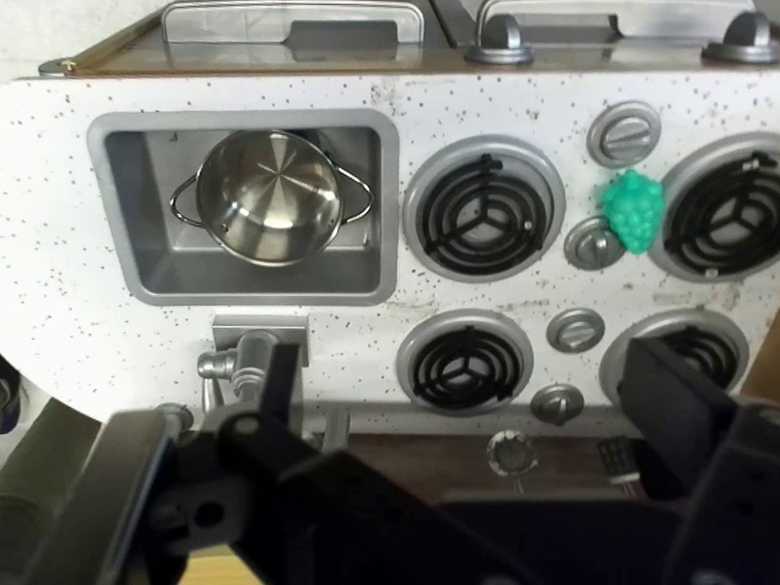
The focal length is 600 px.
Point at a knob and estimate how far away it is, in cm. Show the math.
Position in the image: (590, 244)
Endpoints: (576, 225), (604, 267)
Apparent size = sqrt((604 - 576)^2 + (267 - 225)^2) = 50 px
Actual size ≈ 4.4 cm
Depth = focal length * actual size / apparent size = 600 * 4.4 / 50 = 52.8 cm
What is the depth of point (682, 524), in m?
0.078
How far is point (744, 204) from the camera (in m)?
0.471
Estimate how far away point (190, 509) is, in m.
0.111
